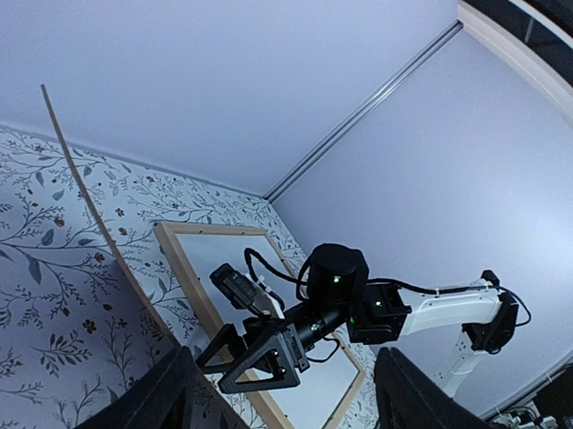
Relative to the camera, the surface at (422, 369) sits at a depth of 76.7 cm.
The distance from the camera to the surface at (261, 419) is 36.0 cm.
In this image, the depth of the surface at (433, 14) is roughly 73.1 cm.
In this image, the depth of the surface at (532, 239) is roughly 67.4 cm.
Measured point to point, the surface at (422, 369) and the surface at (532, 239) are 50.4 cm apart.
Checking the surface at (381, 106) against the surface at (156, 272), the farther from the camera turns out to be the surface at (381, 106).
The surface at (337, 105) has a depth from the camera of 87.1 cm.
